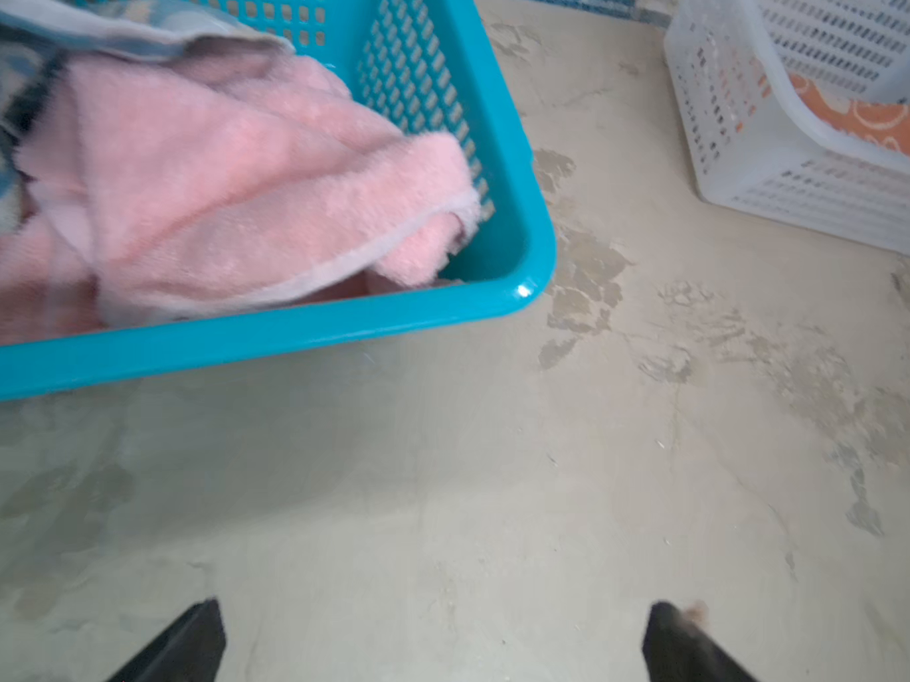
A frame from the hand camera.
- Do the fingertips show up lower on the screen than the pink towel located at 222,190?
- Yes.
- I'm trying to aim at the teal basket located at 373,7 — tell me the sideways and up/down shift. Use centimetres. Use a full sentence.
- Aiming the tool tip at the teal basket located at 373,7 without moving forward requires 3.3 cm left and 12.8 cm up.
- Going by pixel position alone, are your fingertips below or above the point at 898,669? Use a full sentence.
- The fingertips appear above the point at 898,669 in the picture.
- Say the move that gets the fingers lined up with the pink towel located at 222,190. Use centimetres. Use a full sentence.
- To face the pink towel located at 222,190 head-on, the hand should translate 8.5 cm left and 5.1 cm up.
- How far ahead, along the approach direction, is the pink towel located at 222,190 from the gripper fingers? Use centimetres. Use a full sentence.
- Only counting the approach direction, the pink towel located at 222,190 is forward of the fingertip plane by 12.8 cm.
